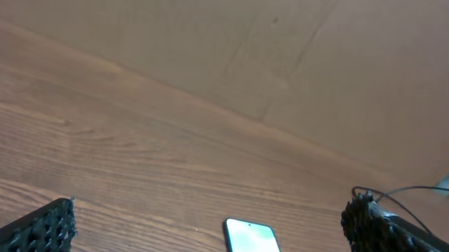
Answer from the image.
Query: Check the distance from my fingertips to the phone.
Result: Around 10.6 inches to the phone.
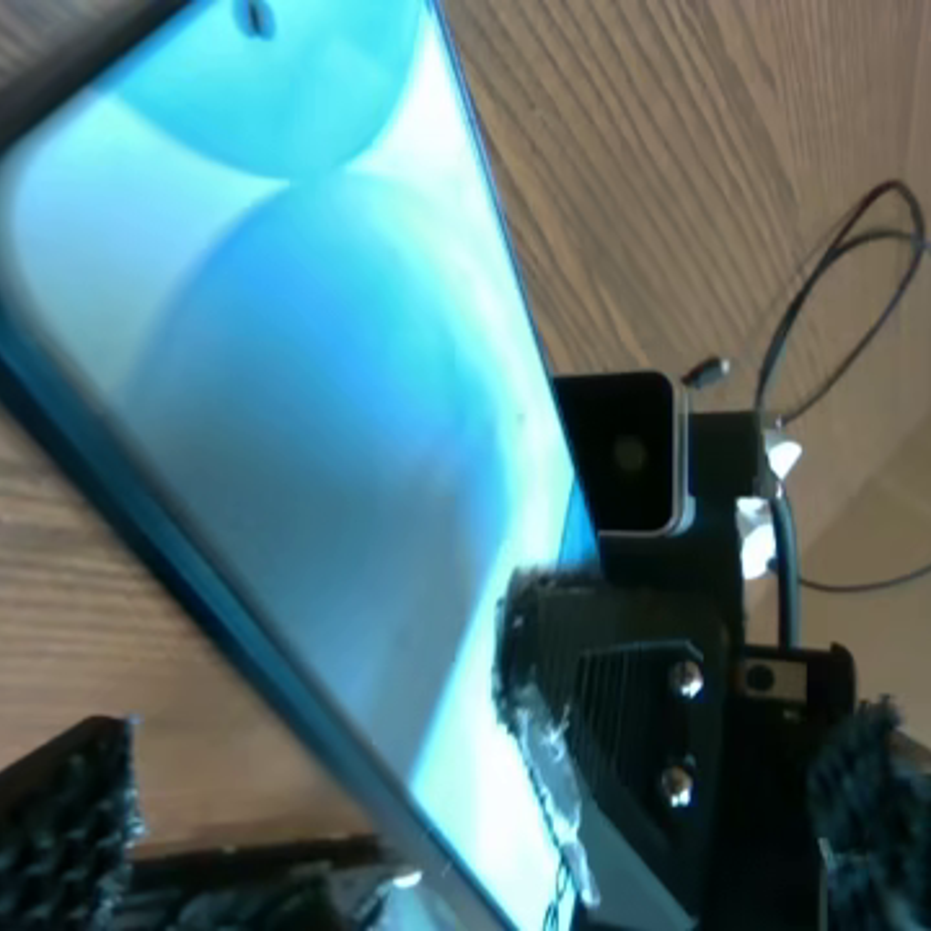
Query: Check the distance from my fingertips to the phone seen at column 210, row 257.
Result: Around 2.4 inches to the phone seen at column 210, row 257.
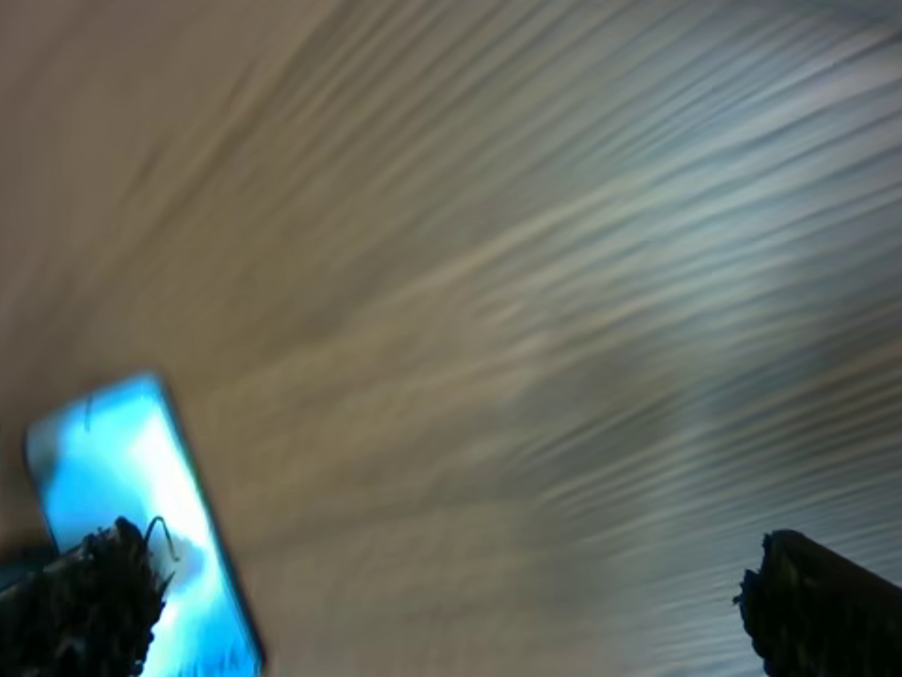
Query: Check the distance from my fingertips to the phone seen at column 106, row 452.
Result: Around 12.0 inches to the phone seen at column 106, row 452.
